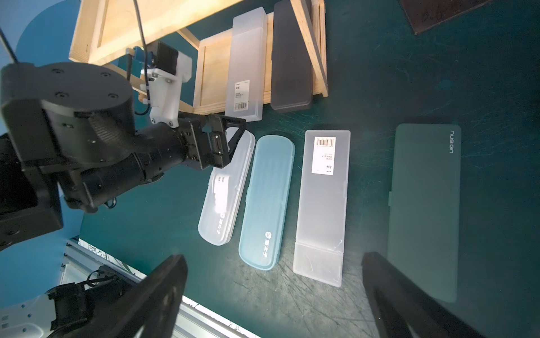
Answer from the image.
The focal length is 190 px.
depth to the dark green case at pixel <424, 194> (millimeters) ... 244
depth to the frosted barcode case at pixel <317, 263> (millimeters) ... 277
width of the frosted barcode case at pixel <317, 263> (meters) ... 0.070
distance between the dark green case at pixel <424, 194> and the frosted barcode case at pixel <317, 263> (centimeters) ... 16.7
